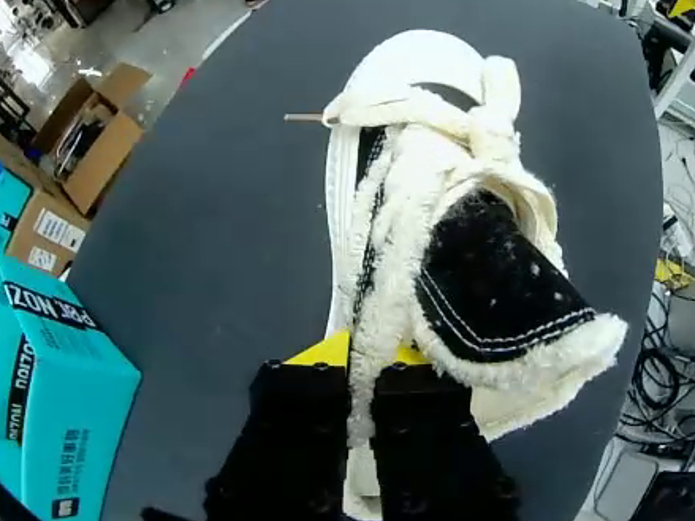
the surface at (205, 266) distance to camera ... 33.8 centimeters.
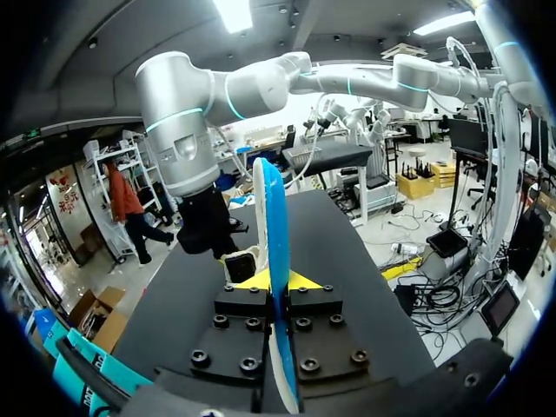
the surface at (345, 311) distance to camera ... 28.1 centimeters.
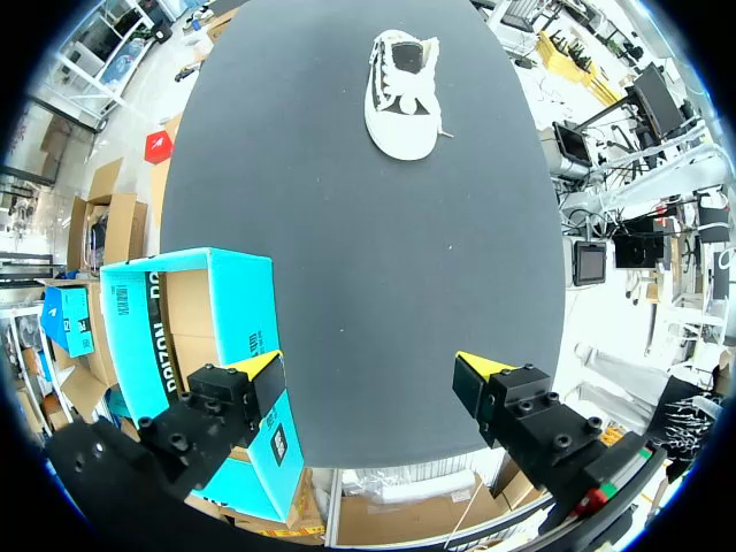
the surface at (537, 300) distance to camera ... 32.1 centimeters.
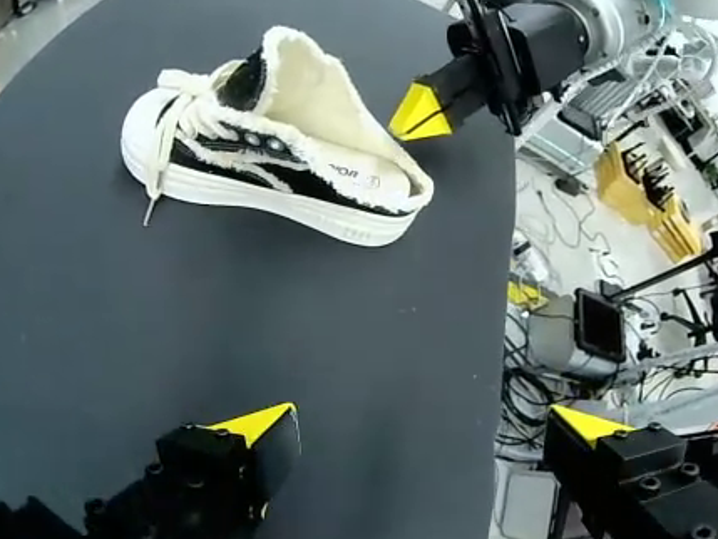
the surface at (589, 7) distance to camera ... 18.7 centimeters.
